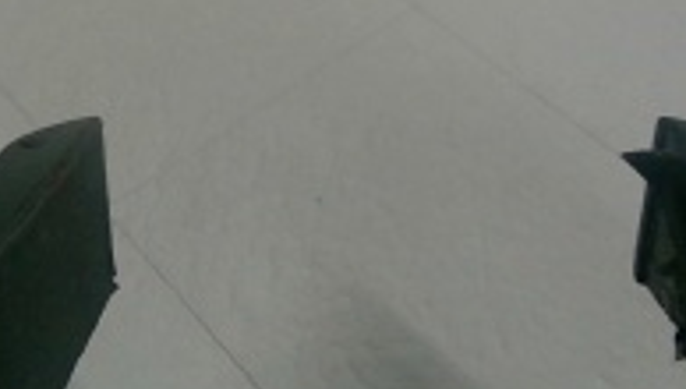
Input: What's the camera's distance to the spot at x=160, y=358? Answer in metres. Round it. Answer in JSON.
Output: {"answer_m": 0.14}
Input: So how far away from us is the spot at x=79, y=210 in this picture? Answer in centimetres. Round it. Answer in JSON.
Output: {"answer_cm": 9}
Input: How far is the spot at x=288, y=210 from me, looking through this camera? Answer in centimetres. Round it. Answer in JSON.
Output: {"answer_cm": 16}
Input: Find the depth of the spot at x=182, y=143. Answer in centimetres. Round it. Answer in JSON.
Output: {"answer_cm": 16}
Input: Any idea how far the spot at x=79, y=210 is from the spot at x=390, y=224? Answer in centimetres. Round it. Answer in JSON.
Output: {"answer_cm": 8}
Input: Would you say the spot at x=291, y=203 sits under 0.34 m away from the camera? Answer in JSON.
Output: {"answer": true}
